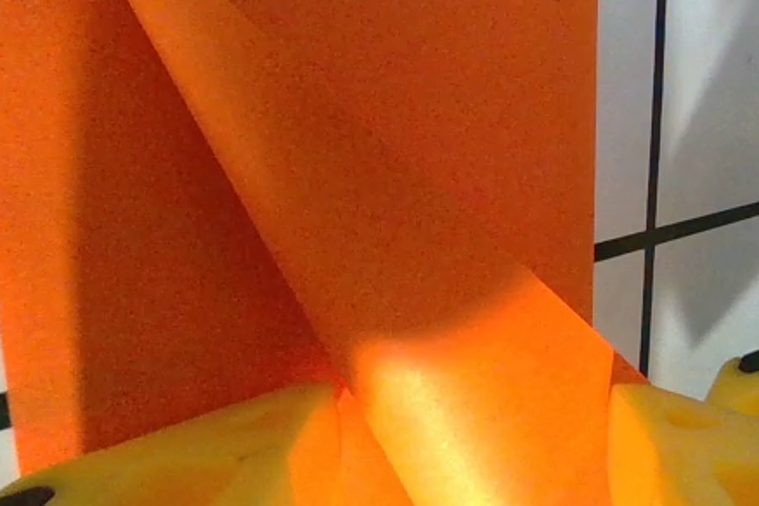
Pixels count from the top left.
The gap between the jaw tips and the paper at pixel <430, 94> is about 46 mm.
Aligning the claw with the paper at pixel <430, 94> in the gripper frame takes 6 mm left and 36 mm up.
